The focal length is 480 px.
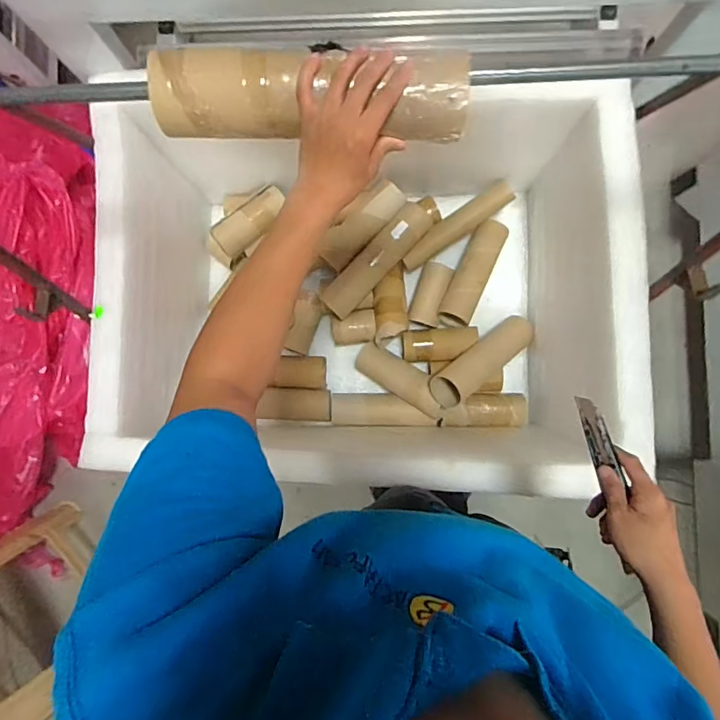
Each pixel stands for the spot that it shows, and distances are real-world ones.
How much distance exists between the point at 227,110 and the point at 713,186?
123.6cm

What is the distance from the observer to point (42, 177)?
1.094 meters

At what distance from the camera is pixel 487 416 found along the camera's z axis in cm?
116.9

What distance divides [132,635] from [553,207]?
108.3 centimetres

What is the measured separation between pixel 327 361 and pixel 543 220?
625 millimetres

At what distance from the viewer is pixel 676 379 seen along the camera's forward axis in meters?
1.338

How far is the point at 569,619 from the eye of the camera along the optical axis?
295 mm

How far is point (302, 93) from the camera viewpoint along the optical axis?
1.438 feet

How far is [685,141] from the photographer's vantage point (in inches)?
53.20

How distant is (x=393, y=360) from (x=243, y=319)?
0.786 m

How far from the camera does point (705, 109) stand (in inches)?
50.85

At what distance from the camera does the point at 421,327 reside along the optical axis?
1.201 meters

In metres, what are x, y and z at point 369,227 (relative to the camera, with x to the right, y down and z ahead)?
(0.021, -0.307, 1.119)

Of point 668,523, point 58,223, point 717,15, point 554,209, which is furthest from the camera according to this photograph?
point 58,223

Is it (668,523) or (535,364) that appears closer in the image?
(668,523)

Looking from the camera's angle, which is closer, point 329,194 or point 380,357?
point 329,194

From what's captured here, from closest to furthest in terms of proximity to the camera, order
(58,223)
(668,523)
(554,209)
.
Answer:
(668,523)
(554,209)
(58,223)

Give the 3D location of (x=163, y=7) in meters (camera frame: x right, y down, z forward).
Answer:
(-0.356, -0.640, 0.875)

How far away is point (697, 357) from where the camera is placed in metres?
1.275

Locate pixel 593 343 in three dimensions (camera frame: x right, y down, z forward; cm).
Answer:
(42.0, -3.1, 86.8)

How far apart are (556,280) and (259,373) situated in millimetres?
849

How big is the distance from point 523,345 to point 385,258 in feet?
1.253
